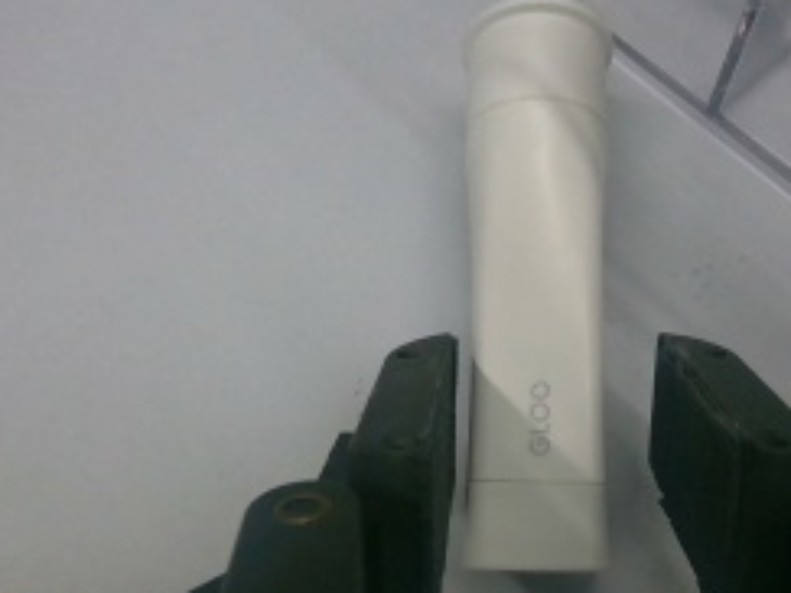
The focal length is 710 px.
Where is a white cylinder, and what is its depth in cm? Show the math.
Position in the image: (538, 37)
Opposite edges: (473, 283), (600, 283)
Size in the image = 600 - 473 = 127 px
True size ≈ 1.8 cm
Distance from the camera = focal length * true size / size in the image = 710 * 1.8 / 127 = 10.1 cm
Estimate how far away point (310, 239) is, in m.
0.13
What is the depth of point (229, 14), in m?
0.15
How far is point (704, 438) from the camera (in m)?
0.08
